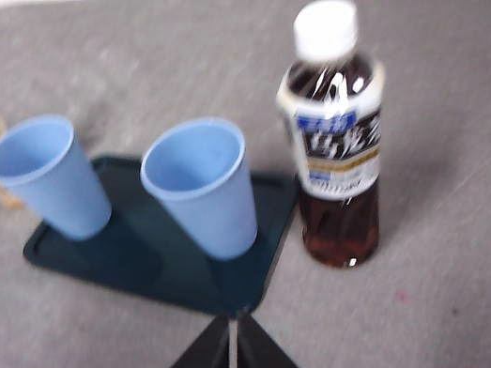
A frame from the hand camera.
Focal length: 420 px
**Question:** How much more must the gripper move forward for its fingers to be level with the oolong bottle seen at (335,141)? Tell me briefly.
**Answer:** 0.144 metres in the pointing direction.

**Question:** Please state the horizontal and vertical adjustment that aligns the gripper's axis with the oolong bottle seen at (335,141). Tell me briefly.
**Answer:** Jog 0.060 metres to the right and 0.028 metres up.

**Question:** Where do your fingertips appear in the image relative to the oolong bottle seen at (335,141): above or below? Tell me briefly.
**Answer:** The fingertips appear below the oolong bottle seen at (335,141) in the image.

